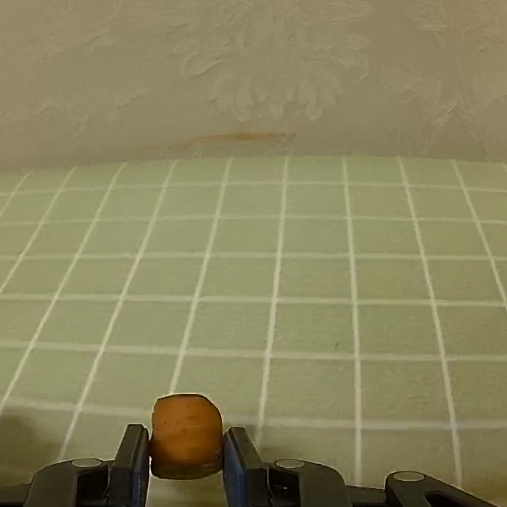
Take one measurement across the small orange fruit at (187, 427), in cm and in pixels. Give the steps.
Real span ≈ 2.3 cm
Edge pixels: (187, 394), (187, 480)
Span in pixels = 480 − 394 = 86 px
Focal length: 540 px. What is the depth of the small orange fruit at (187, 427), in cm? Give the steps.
Depth = focal length × real span ÷ span in pixels = 540 × 2.3 ÷ 86 = 14.4 cm
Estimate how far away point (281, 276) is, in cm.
26.2
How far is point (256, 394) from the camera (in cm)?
21.2
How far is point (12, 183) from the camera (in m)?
0.37
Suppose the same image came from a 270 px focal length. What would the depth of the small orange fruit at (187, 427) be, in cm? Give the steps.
Depth = focal length × real span ÷ span in pixels = 270 × 2.3 ÷ 86 = 7.2 cm
